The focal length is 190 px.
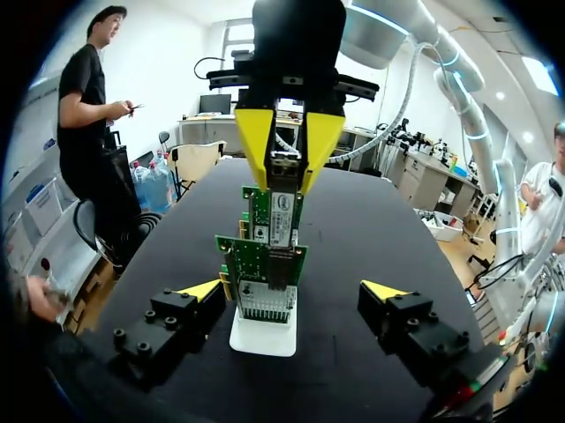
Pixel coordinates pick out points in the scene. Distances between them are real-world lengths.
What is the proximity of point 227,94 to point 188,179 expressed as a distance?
1.954 meters

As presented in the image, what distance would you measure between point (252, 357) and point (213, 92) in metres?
3.595

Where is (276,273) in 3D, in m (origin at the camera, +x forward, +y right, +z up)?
(0.123, -0.010, -0.040)

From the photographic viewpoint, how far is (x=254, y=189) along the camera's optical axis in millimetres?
188

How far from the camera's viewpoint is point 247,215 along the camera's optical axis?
0.208 m

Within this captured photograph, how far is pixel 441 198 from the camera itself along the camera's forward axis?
1656 mm

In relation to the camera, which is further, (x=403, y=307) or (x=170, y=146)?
(x=170, y=146)

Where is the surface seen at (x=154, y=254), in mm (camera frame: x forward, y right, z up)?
(261, -246, -70)

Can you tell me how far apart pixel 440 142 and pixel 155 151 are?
415.3 cm

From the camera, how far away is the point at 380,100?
235.5cm

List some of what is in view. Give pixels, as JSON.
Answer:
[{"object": "green card", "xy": [263, 265]}]

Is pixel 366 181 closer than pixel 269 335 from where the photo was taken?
No

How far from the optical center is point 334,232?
1.255 ft

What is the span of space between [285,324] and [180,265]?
0.625 ft

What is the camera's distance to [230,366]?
0.152 m

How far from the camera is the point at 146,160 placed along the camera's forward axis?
1.674 meters

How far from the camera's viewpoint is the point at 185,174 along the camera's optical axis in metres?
1.304

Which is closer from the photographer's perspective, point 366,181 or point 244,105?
point 244,105
